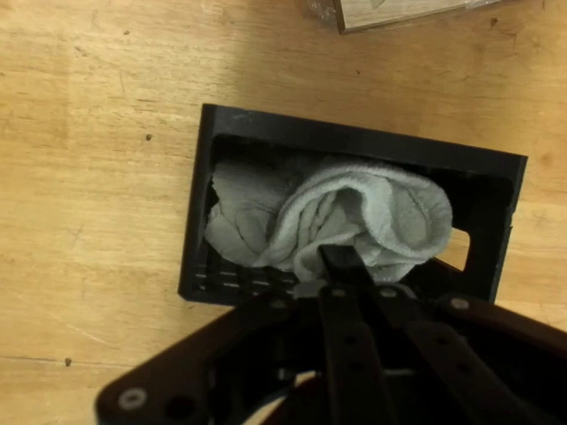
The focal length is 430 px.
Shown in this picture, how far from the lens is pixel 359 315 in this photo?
0.113 meters

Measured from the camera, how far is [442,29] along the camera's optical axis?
12.00 inches

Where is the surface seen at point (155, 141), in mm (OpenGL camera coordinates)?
(-87, 48, -289)

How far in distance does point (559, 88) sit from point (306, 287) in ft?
0.925

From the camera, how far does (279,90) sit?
29.5 centimetres

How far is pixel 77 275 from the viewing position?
0.964 ft

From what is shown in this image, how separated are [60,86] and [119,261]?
0.123m

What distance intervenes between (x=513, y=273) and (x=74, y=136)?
1.092 ft

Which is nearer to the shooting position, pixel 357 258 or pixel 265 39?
pixel 357 258

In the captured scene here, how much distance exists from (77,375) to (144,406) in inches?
10.43

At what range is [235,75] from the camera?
0.951ft

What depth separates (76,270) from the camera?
29.3cm

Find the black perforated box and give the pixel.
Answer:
(358,140)

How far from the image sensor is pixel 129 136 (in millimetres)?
286

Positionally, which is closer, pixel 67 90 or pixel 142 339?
pixel 67 90

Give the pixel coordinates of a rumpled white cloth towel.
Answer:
(379,221)

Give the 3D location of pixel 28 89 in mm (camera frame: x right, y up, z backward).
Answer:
(-166, 80, -273)

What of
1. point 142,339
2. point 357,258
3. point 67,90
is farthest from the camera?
point 142,339

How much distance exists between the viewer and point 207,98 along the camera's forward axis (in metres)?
0.290
